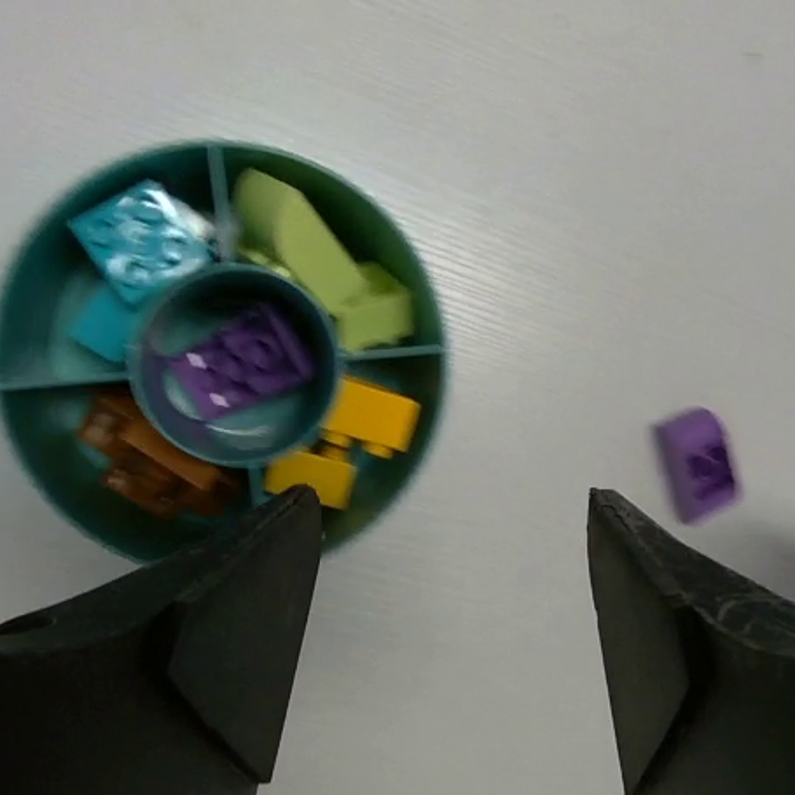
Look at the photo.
Is the purple brick at (692, 437) closer to the image's left edge than to its right edge?
A. yes B. no
-> B
Which half of the photo could you skip when looking for the part of the teal bowl at (44, 301), right or left?
A. right B. left
-> A
Measuring how far the purple brick at (692, 437) is from the lime green lego at (285, 231), with the tape's end hooked on the lime green lego at (285, 231), which way does the tape run across the photo: left or right?
A. right B. left
-> A
Rebuilding this photo as paper cutout layers, should the purple brick at (692, 437) be placed in front of the lime green lego at (285, 231)?
A. yes B. no
-> B
With x increasing rightward, is the step dx from the teal bowl at (44, 301) to the image centre positive?
A. no B. yes
-> B
